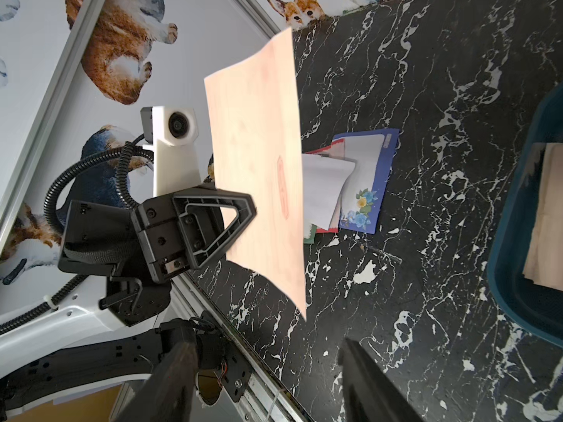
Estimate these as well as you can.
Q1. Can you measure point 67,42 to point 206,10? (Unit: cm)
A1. Around 32.6 centimeters.

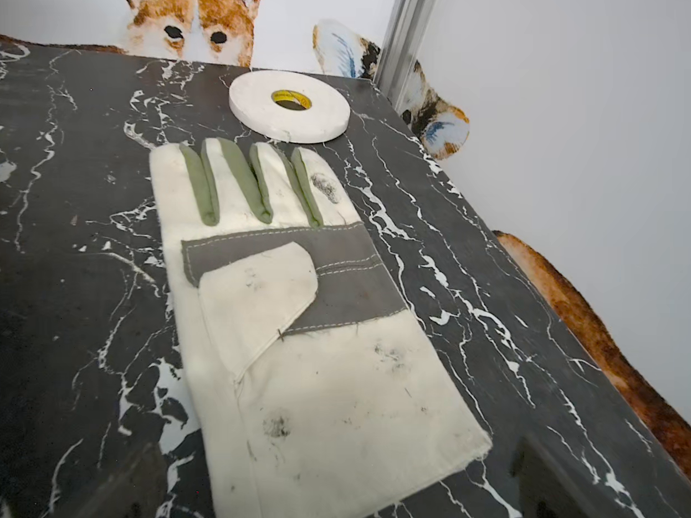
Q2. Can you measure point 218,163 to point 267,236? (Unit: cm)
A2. Around 7.6 centimeters.

